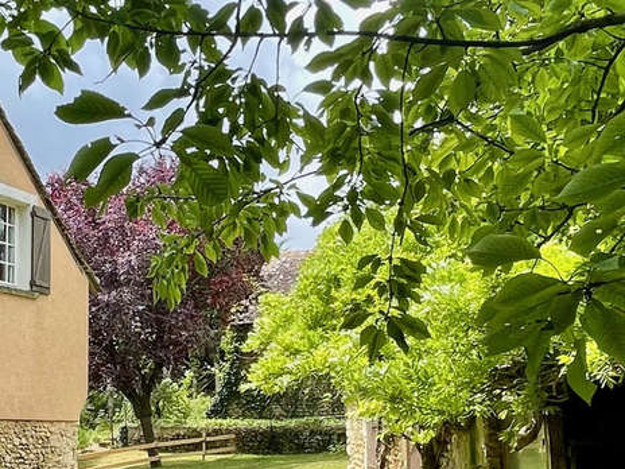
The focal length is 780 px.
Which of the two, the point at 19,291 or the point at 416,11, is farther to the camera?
the point at 19,291

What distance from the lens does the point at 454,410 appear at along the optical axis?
675cm

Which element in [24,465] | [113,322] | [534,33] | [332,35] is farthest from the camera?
[113,322]

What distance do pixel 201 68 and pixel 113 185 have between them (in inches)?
20.9

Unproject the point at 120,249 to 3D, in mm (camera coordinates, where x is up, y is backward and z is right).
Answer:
(-443, -22618, -5672)

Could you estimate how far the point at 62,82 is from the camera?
219 cm

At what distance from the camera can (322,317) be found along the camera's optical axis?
24.8 feet

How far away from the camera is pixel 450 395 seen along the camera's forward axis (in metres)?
6.68

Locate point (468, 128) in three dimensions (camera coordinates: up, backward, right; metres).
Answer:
(0.29, -2.46, 0.44)

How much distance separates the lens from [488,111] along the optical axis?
3427 millimetres

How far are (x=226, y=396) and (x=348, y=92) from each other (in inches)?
1029

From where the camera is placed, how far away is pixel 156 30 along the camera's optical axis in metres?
1.84

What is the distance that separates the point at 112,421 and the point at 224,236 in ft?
94.7

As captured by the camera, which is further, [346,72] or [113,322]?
[113,322]

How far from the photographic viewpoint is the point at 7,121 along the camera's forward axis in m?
14.1

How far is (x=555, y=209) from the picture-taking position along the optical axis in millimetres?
1887

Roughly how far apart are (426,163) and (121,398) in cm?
2906

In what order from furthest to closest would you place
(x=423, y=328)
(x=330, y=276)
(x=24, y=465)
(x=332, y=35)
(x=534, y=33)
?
(x=24, y=465) → (x=330, y=276) → (x=534, y=33) → (x=423, y=328) → (x=332, y=35)

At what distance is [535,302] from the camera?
1196 millimetres

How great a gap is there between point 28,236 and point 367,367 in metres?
8.84

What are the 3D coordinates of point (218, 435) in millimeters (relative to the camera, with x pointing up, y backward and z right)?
(-6013, -22642, -2780)

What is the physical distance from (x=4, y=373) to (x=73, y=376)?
6.02 ft

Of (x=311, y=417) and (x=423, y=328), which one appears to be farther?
(x=311, y=417)
